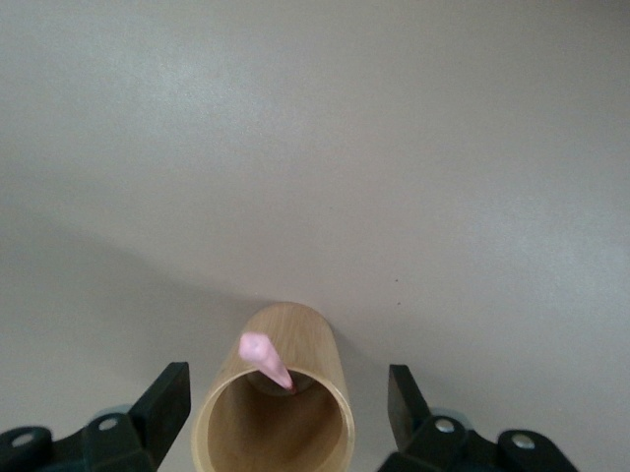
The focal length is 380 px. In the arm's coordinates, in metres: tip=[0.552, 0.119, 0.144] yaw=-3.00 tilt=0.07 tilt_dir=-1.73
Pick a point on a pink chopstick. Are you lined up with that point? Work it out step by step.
Pink chopstick: pixel (265, 359)
Spot straight below the gripper: (294, 351)
Gap right in the image ≈ -0.005 m
Gap up in the image ≈ 0.029 m, after correcting for the viewing angle (in raw pixels, the point is below the landing spot)
Image right, in the arm's axes = (cos(yaw), sin(yaw)) = (cos(-3.00), sin(-3.00)) = (-0.990, -0.141)
Image up, in the arm's axes = (-sin(yaw), cos(yaw)) = (0.141, -0.990)
Move = gap right × image right + gap up × image up = -0.005 × (-0.990, -0.141) + 0.029 × (0.141, -0.990) = (0.009, -0.028) m
Target = tip + move = (0.552, 0.119) + (0.009, -0.028) = (0.561, 0.091) m
Distance to move = √(0.009² + (-0.028)²) = 0.029 m
Lined up (within 0.02 m)? 0.029 ≥ 0.02, so no
